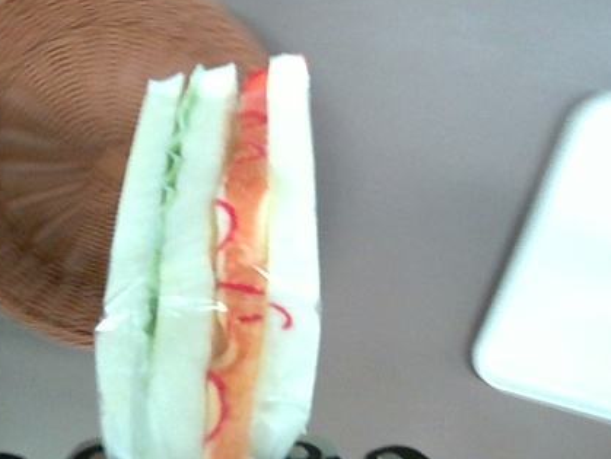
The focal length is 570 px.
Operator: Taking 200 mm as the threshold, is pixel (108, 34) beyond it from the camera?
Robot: yes
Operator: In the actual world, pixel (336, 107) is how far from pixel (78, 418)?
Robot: 386 mm
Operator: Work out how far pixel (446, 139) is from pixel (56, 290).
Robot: 347 mm
